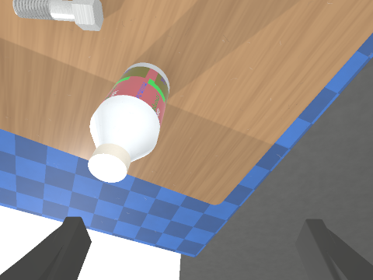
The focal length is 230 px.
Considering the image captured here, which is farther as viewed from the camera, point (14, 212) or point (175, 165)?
point (14, 212)

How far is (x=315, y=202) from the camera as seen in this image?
1.559m

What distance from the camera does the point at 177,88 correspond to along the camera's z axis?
0.311 meters

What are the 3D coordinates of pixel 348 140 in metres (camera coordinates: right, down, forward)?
(0.873, 0.002, 1.261)

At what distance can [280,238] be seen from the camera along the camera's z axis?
1.813 m

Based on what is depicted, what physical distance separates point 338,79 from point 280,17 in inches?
4.50

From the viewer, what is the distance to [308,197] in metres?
1.535

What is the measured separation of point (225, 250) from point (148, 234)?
1655 millimetres

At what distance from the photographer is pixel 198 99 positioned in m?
0.318

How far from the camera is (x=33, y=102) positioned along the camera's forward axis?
0.332 metres

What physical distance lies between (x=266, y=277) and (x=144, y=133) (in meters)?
2.502

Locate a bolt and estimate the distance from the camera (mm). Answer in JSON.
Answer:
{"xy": [63, 11], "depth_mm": 240}

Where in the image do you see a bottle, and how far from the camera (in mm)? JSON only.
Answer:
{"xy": [128, 121], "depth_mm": 197}

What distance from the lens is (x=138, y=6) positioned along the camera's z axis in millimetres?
257

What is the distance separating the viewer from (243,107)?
1.060 ft

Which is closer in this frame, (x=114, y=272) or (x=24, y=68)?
(x=24, y=68)

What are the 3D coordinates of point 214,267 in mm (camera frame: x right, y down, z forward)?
(258, 1153, 2118)

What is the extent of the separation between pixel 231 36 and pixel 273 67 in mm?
65
